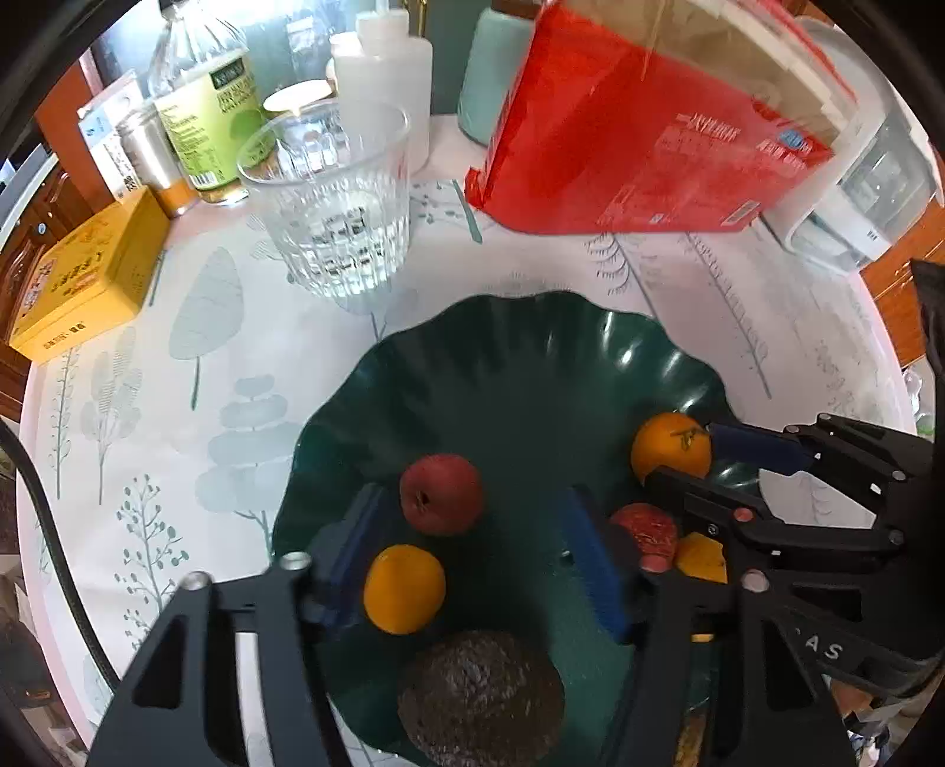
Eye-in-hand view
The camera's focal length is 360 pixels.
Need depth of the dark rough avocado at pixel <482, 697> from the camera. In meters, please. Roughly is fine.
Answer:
roughly 0.08 m
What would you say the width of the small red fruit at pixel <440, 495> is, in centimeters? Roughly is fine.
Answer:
roughly 3 cm
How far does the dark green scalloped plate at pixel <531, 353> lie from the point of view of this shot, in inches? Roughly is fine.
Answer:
roughly 7 in
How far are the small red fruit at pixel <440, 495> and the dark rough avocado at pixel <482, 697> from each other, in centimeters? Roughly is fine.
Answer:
roughly 7 cm
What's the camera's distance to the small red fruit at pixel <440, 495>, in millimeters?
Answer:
roughly 124 mm
